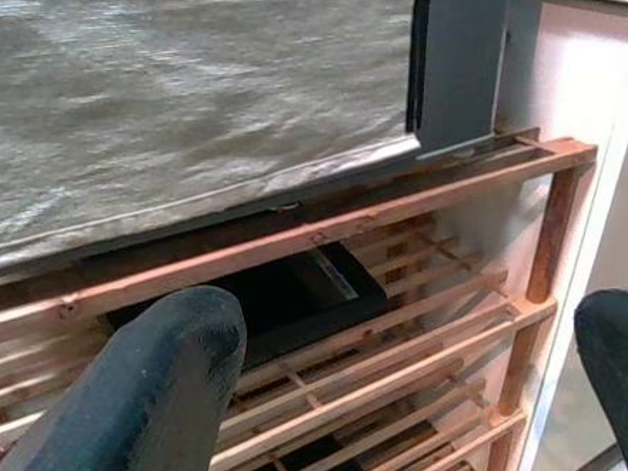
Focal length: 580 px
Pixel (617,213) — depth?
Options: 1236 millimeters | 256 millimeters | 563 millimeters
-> 563 millimeters
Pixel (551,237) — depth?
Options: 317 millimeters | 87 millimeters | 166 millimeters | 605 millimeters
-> 605 millimeters
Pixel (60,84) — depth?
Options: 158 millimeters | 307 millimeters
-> 307 millimeters
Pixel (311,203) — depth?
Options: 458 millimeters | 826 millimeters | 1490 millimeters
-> 458 millimeters
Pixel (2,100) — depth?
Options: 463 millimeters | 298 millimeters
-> 298 millimeters
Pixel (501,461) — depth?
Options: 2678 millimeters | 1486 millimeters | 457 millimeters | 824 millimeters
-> 824 millimeters
